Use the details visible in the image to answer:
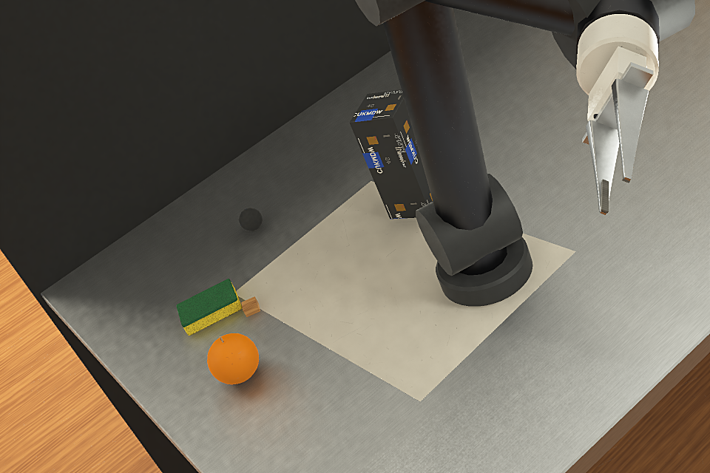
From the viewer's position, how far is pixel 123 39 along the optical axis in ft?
5.44

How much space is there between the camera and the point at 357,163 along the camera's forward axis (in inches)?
66.02

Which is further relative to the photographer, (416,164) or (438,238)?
(416,164)

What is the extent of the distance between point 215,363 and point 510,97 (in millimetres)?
719

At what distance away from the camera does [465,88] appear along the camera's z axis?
1.06 metres

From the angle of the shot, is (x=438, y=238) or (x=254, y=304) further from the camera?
(x=254, y=304)

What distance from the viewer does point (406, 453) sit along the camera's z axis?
3.676 ft

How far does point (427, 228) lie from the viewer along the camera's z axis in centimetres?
125.4

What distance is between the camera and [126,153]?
172.6cm

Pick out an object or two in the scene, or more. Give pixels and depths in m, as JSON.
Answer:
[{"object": "ball", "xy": [250, 219], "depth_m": 1.597}, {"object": "block", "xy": [251, 307], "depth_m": 1.431}]

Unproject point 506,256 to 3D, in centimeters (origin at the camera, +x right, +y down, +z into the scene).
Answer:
(20.0, 2.6, 128.0)

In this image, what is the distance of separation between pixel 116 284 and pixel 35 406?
1.11 meters

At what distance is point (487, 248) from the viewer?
4.060 feet

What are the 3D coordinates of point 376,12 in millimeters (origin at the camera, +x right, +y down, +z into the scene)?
(21, -215, 927)

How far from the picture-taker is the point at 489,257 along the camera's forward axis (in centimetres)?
125.6

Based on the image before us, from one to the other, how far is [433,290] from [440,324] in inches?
2.83

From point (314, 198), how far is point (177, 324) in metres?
0.32

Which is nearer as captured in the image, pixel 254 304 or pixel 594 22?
pixel 594 22
